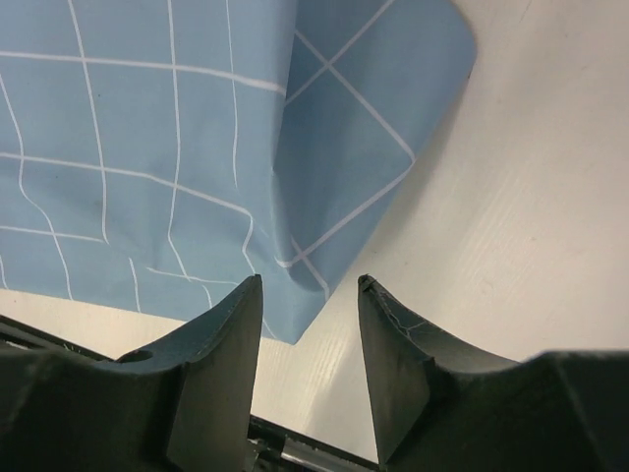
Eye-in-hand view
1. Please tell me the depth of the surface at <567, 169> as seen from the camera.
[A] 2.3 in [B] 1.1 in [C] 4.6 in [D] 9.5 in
D
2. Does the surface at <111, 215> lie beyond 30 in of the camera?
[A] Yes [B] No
B
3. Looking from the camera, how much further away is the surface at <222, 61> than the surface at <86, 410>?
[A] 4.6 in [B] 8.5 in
B
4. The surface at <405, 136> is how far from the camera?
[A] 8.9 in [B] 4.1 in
A
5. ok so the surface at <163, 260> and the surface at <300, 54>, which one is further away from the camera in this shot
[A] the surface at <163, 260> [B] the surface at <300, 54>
A
